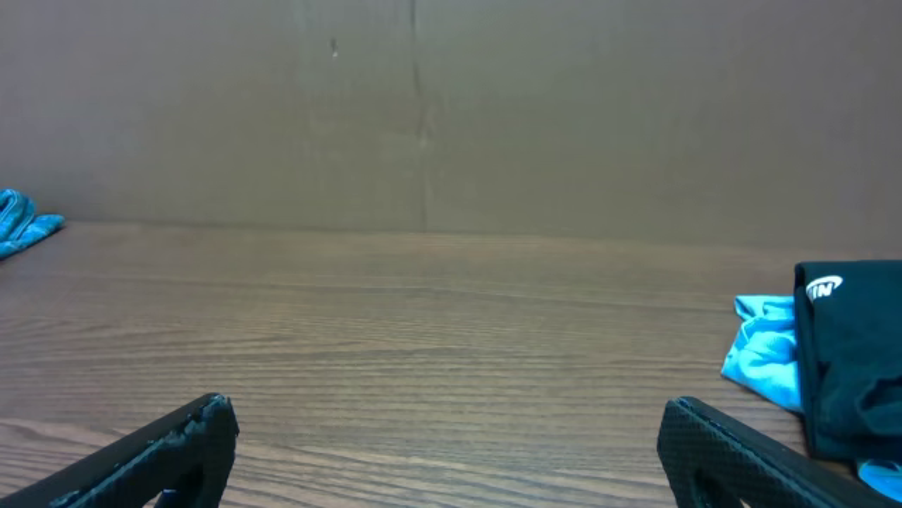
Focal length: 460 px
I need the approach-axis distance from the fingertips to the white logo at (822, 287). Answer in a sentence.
Measured along the approach axis, the fingertips are short of the white logo at (822, 287) by 9.4 in.
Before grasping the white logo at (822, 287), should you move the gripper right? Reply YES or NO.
YES
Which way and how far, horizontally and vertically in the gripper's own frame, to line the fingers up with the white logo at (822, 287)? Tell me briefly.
Shift 11.4 in to the right and 3.9 in down.
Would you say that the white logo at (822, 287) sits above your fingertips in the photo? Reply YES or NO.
YES.
